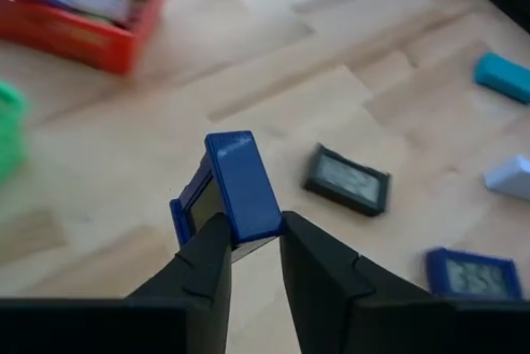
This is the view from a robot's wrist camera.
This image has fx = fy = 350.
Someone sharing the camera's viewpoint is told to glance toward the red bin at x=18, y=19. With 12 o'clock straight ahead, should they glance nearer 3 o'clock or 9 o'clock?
9 o'clock
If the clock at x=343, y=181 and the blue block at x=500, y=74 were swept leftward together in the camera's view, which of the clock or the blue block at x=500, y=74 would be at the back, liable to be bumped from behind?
the blue block
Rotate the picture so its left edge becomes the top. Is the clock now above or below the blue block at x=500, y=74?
above
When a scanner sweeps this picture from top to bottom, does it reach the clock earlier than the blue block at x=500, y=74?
no
